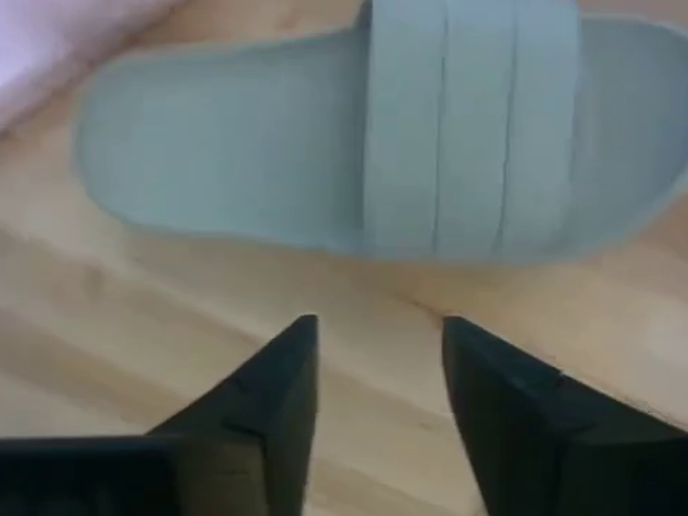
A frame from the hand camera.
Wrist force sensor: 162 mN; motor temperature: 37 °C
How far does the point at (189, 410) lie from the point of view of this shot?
6.3 cm
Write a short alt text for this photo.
A pale grey-green slide sandal lies on a light wooden surface in front of a dark gripper.
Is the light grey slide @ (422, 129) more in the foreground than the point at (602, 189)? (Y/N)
Y
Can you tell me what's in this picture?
It's a slightly blurry view past two dark gripper fingers towards a pale slip-on sandal on a wooden surface, with a bit of something pale pink in the top left corner.
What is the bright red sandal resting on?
The sandal is pale grey-green, not red; it's on a wooden surface.
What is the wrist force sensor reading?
162 mN
